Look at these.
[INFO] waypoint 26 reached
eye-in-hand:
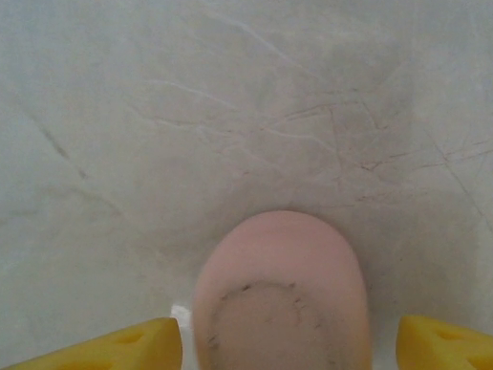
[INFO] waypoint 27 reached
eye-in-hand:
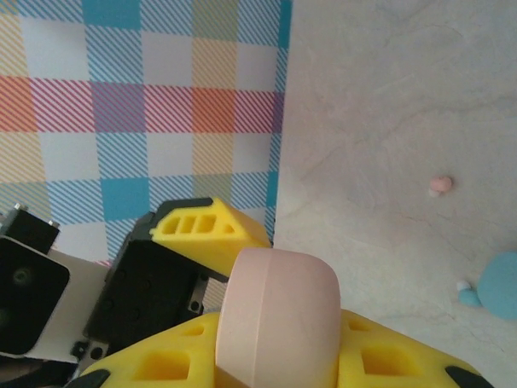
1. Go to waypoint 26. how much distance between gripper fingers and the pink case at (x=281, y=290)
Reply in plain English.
From the fingertips, the distance to the pink case at (x=281, y=290) comes to 18 mm.
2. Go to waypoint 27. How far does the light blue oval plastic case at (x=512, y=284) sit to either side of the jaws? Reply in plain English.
The side-to-side move that centers the gripper on the light blue oval plastic case at (x=512, y=284) is 191 mm to the right.
